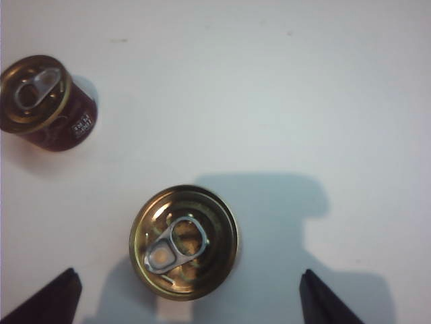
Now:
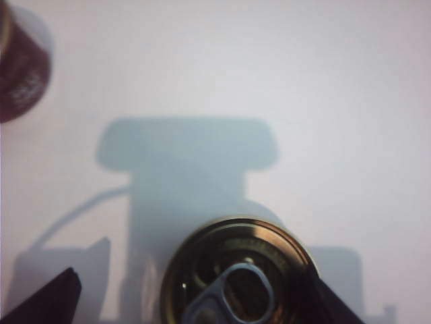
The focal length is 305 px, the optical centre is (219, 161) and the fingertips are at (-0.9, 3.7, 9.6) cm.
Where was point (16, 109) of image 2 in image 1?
[76, 138]
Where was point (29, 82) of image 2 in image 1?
[83, 120]
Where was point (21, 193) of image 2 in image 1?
[80, 193]
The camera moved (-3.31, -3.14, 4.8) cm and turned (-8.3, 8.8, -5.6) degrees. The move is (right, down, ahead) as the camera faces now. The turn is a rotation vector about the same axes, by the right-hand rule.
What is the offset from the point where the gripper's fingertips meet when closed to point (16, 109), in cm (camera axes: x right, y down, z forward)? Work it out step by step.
Same point in image 1: (76, 138)
Lens distortion: small
With the camera's turn undone = (76, 138) rotated by (8.3, -8.8, 5.6) degrees = (15, 70)
Disparity in y = 70 − 109 = -39 px
Pixels from centre = 70 − 161 = -91 px
Depth = (focal length × move down − pixels from centre × move ahead) / disparity = (305 × (-3.14) − (-91) × 4.8) / (-39) = (-957.7 − (-436.8)) / (-39) = -520.9 / (-39) = 13.4 cm
Right of the camera = (x − centre x) × depth / focal length = (16 − 219) × 13.4 / 305 = -8.9 cm
Down from the camera = (y − centre y) × depth / focal length = (109 − 161) × 13.4 / 305 = -2.3 cm
From the fingertips = (right, down, depth) − fingertips = (-8.9, -2.3, 13.4) − (-0.9, 3.7, 9.6) = (-8.0, -6.0, 3.8) cm
Is that point where the fingertips would close? no
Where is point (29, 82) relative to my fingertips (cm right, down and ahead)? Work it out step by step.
Same point in image 1: (83, 120)
Lens distortion: small
With the camera's turn undone = (83, 120) rotated by (8.3, -8.8, 5.6) degrees = (24, 51)
Disparity in y = 51 − 82 = -31 px
Pixels from centre = 51 − 161 = -110 px
Depth = (focal length × move down − pixels from centre × move ahead) / disparity = (305 × (-3.14) − (-110) × 4.8) / (-31) = (-957.7 − (-528)) / (-31) = -429.7 / (-31) = 13.9 cm
Right of the camera = (x − centre x) × depth / focal length = (29 − 219) × 13.9 / 305 = -8.7 cm
Down from the camera = (y − centre y) × depth / focal length = (82 − 161) × 13.9 / 305 = -3.6 cm
From the fingertips = (right, down, depth) − fingertips = (-8.7, -3.6, 13.9) − (-0.9, 3.7, 9.6) = (-7.8, -7.3, 4.3) cm
Is that point where the fingertips would close? no
